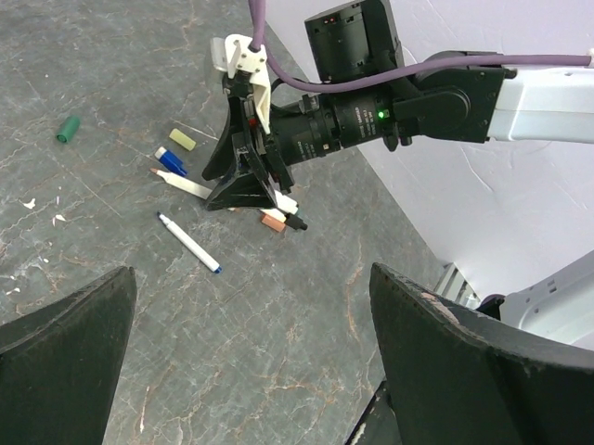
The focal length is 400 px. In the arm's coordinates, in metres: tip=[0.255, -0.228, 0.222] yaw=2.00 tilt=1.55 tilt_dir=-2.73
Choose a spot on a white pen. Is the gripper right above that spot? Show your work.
White pen: pixel (177, 232)
Where the gripper would land: (83, 399)
Error right in the image ≈ 0.050 m
Error up in the image ≈ 0.164 m
Image right, in the arm's axes = (cos(yaw), sin(yaw)) = (cos(2.00), sin(2.00)) = (-0.416, 0.909)
Image up, in the arm's axes = (-sin(yaw), cos(yaw)) = (-0.909, -0.416)
Move = error right * image right + error up * image up = 0.050 * (-0.416, 0.909) + 0.164 * (-0.909, -0.416) = (-0.170, -0.023) m
New position = tip + move = (0.255, -0.228) + (-0.170, -0.023) = (0.085, -0.251) m
Length of the move = sqrt((-0.170)^2 + (-0.023)^2) = 0.172 m
Lined up (within 0.02 m)? 0.172 >= 0.02, so no
